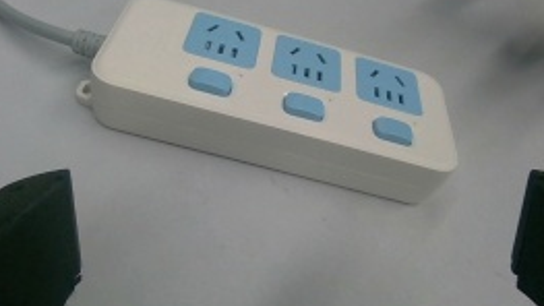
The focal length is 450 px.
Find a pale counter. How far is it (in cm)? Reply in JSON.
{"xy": [251, 300], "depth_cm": 16.9}
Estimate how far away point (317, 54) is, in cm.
22.6
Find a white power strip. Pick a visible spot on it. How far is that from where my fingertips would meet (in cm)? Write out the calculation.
Where the fingertips would meet: at (292, 185), depth ≈ 11.4 cm
White power strip: at (272, 94), depth ≈ 19.9 cm
Ahead = object depth − fingertip depth = 19.9 − 11.4 = 8.5 cm
Right of the fingertips ≈ -0.2 cm
Down from the fingertips ≈ -3.5 cm
Distance = √(ahead² + right² + down²) = √(8.5² + (-0.2)² + (-3.5)²) = 9.2 cm
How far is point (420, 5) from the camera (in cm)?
35.4
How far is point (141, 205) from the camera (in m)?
0.184
